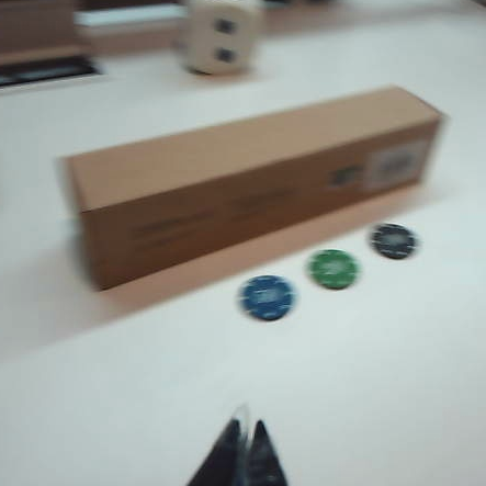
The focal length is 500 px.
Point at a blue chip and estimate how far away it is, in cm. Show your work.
Position in the image: (268, 295)
Edge pixels: (239, 298), (294, 298)
Size in pixels = 294 − 239 = 55 px
True size ≈ 3.8 cm
Distance = focal length × true size / size in pixels = 500 × 3.8 / 55 = 34.5 cm
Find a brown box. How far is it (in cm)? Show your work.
Position in the image: (252, 179)
Edge pixels: (246, 118), (275, 229)
Size in pixels = √((275 − 246)² + (229 − 118)²) = 115 px
True size ≈ 8.7 cm
Distance = focal length × true size / size in pixels = 500 × 8.7 / 115 = 37.8 cm
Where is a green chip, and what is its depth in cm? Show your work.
Position in the image: (334, 267)
Edge pixels: (307, 269), (359, 269)
Size in pixels = 359 − 307 = 52 px
True size ≈ 3.8 cm
Distance = focal length × true size / size in pixels = 500 × 3.8 / 52 = 36.5 cm
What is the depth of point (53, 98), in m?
0.509
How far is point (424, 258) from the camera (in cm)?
38.3
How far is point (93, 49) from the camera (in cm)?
59.4
